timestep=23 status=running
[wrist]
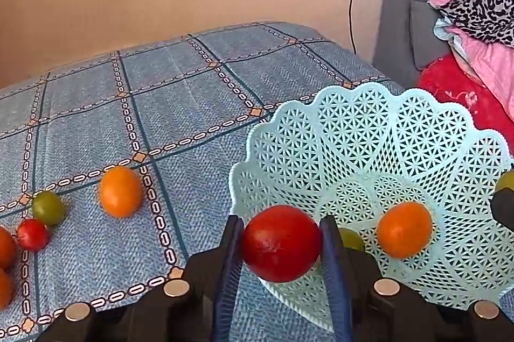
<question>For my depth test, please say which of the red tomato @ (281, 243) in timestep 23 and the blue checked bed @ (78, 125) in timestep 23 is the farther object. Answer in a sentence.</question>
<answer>That would be the blue checked bed.</answer>
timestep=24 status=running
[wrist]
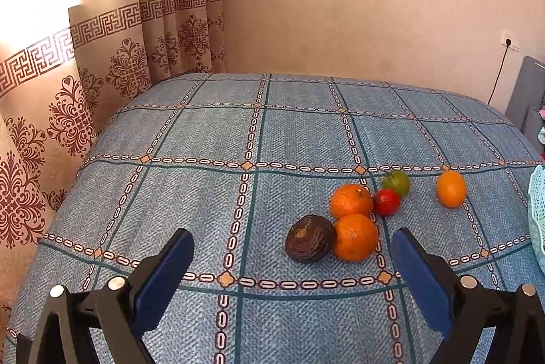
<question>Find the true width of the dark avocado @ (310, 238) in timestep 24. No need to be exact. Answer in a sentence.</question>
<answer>I'd say 42 millimetres.</answer>
